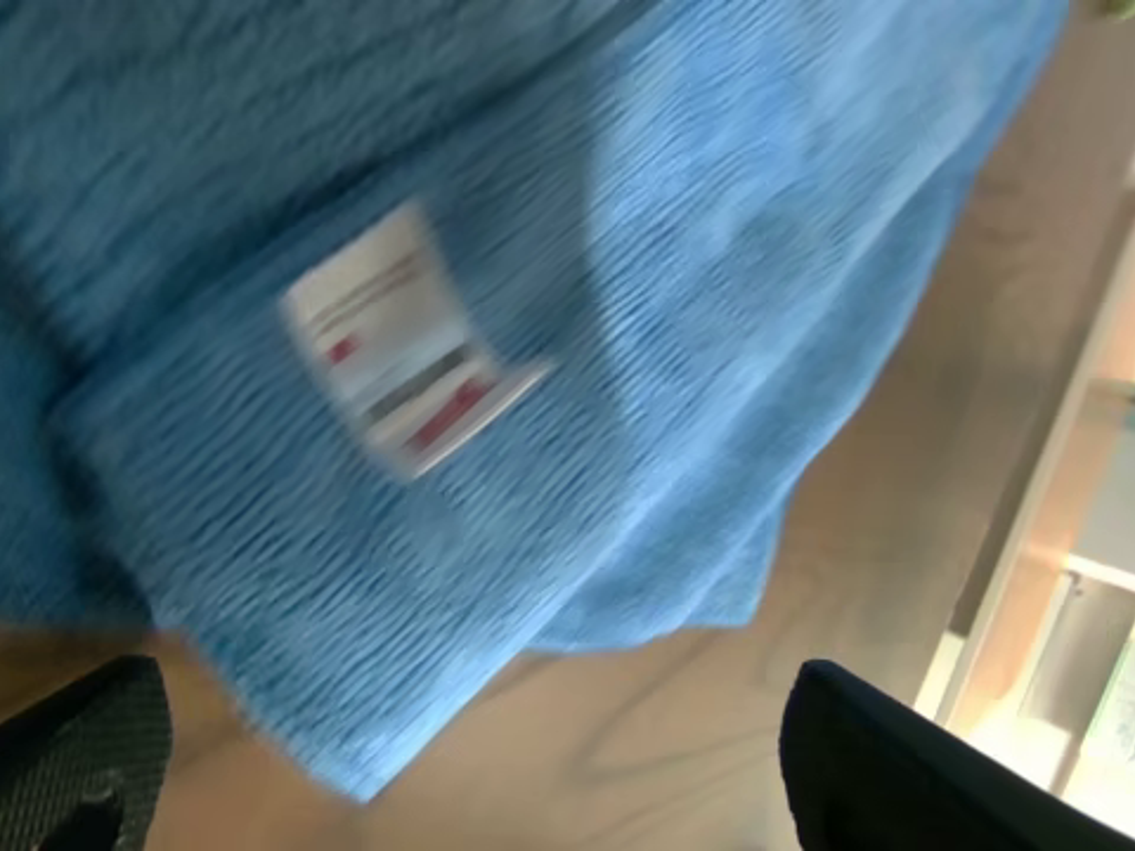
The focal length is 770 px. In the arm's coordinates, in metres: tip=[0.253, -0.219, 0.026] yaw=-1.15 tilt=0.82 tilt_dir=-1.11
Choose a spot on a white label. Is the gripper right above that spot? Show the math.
White label: pixel (419, 386)
Spot straight below the gripper: (380, 640)
Offset right in the image ≈ 0.012 m
Offset up in the image ≈ 0.033 m
Image right, in the arm's axes = (cos(yaw), sin(yaw)) = (cos(-1.15), sin(-1.15)) = (0.408, -0.913)
Image up, in the arm's axes = (-sin(yaw), cos(yaw)) = (0.913, 0.408)
Move = offset right * image right + offset up * image up = 0.012 * (0.408, -0.913) + 0.033 * (0.913, 0.408) = (0.035, 0.003) m
Goal = tip + move = (0.253, -0.219) + (0.035, 0.003) = (0.288, -0.216) m
Length of the move = sqrt(0.035^2 + 0.003^2) = 0.035 m
Lined up (within 0.02 m)? 0.035 >= 0.02, so no
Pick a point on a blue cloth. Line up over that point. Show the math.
Blue cloth: pixel (34, 187)
Spot straight below the gripper: (380, 640)
Offset right in the image ≈ -0.028 m
Offset up in the image ≈ 0.061 m
Image right, in the arm's axes = (cos(yaw), sin(yaw)) = (cos(-1.15), sin(-1.15)) = (0.408, -0.913)
Image up, in the arm's axes = (-sin(yaw), cos(yaw)) = (0.913, 0.408)
Move = offset right * image right + offset up * image up = -0.028 * (0.408, -0.913) + 0.061 * (0.913, 0.408) = (0.044, 0.050) m
Goal = tip + move = (0.253, -0.219) + (0.044, 0.050) = (0.297, -0.169) m
Length of the move = sqrt(0.044^2 + 0.050^2) = 0.067 m
Lined up before the move (within 0.02 m)? 0.067 >= 0.02, so no
